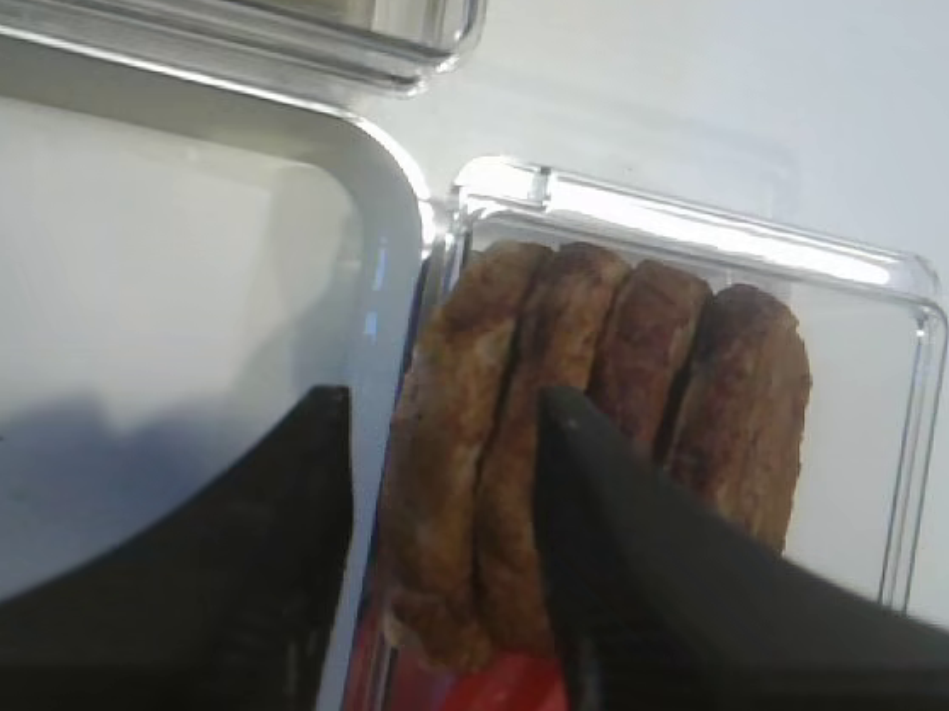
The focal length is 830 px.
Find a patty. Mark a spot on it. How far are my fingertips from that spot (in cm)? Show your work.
Where the fingertips would meet: pixel (447, 449), depth ≈ 12.2 cm
Patty: pixel (443, 419), depth ≈ 15.2 cm
Ahead = object depth − fingertip depth = 15.2 − 12.2 = 3.0 cm
Right of the fingertips ≈ -0.1 cm
Down from the fingertips ≈ 0.1 cm
Distance = √(ahead² + right² + down²) = √(3.0² + (-0.1)² + 0.1²) = 3.0 cm
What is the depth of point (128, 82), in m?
0.18
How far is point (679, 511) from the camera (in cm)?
8.3
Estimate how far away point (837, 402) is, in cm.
26.8
